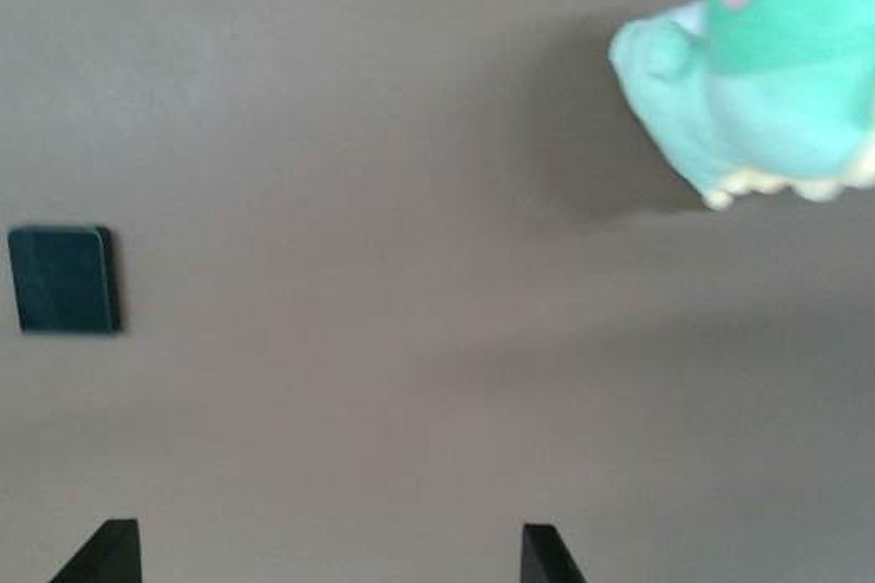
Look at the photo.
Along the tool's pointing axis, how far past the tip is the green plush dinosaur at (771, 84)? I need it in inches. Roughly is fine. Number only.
5

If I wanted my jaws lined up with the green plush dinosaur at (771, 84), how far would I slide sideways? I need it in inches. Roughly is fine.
right by 7

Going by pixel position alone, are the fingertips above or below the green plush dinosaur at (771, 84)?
below

